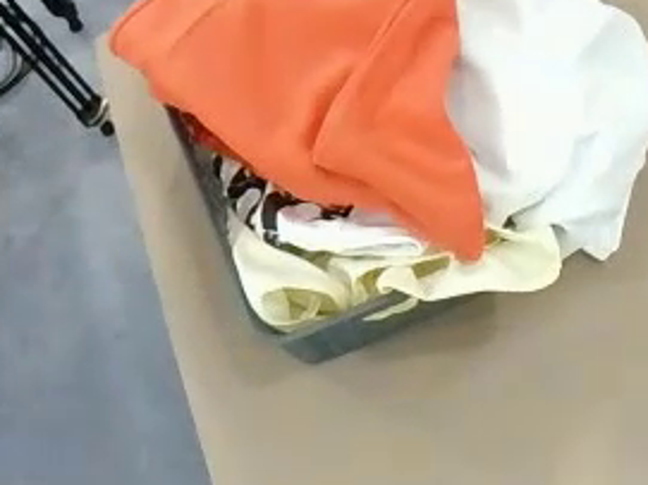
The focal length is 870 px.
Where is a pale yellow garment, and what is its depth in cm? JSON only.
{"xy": [297, 287], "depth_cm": 53.8}
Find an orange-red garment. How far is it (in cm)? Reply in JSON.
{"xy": [319, 77], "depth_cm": 53.0}
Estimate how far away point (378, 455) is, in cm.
65.2
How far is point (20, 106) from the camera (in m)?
1.814
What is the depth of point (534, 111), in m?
0.530
